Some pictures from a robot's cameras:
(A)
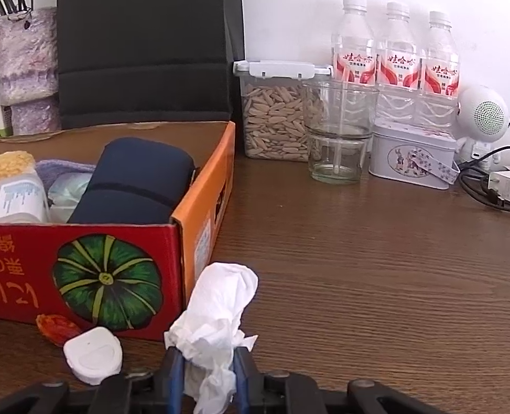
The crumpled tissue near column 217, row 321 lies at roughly 14 centimetres from the camera.
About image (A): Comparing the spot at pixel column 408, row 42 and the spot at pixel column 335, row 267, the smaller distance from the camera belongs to the spot at pixel column 335, row 267.
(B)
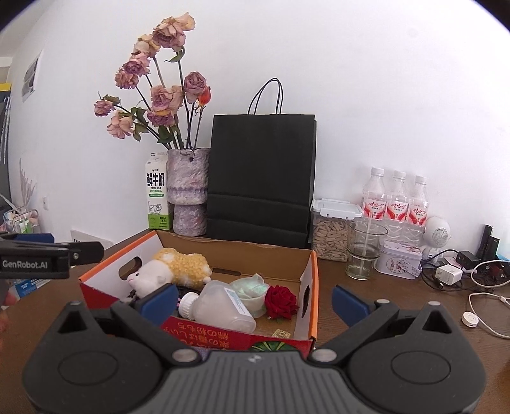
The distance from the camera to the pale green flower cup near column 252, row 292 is 32 centimetres.
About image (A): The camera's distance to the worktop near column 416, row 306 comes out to 23 centimetres.
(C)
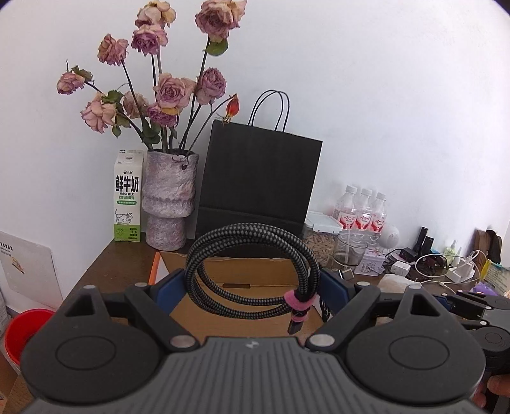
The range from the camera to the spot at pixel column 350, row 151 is 64 centimetres.
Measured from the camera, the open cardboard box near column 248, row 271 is 44 centimetres away.
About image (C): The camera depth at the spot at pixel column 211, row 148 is 50 centimetres.
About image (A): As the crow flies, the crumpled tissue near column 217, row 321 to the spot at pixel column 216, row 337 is 1 centimetre.
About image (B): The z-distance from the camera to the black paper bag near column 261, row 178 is 52 centimetres.
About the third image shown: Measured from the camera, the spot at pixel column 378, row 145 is 64 centimetres away.
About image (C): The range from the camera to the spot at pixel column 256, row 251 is 58 centimetres.
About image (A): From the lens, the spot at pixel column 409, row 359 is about 19 centimetres away.
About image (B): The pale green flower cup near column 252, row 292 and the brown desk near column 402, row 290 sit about 32 centimetres from each other.
